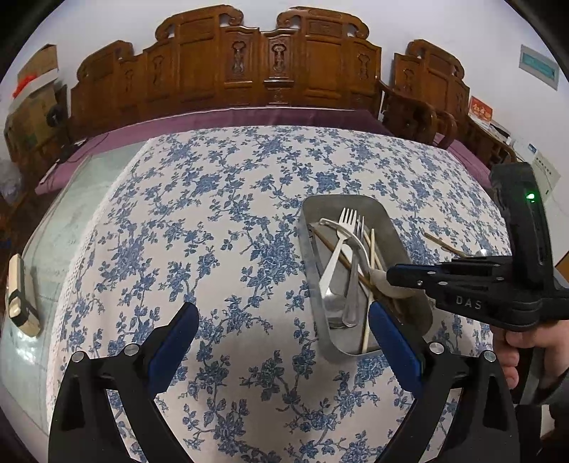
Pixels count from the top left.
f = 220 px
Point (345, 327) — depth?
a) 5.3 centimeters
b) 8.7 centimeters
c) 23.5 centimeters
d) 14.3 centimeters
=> c)
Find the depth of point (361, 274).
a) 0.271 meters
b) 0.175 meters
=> a)
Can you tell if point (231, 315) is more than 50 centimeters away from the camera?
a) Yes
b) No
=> b)
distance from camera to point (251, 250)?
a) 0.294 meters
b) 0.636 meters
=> a)
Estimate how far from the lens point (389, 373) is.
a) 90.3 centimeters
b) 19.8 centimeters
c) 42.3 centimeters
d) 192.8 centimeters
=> b)
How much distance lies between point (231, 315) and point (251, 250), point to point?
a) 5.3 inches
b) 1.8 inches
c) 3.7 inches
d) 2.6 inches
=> c)
